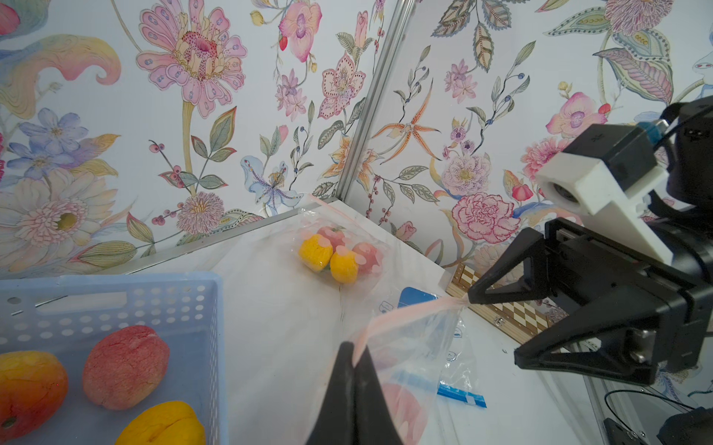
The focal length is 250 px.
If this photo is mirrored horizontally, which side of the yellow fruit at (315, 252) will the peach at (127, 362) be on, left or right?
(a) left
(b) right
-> (b)
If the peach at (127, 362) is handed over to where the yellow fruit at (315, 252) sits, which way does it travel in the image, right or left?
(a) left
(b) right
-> (b)
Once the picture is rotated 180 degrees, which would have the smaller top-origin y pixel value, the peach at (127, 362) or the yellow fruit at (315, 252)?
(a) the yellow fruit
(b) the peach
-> (b)
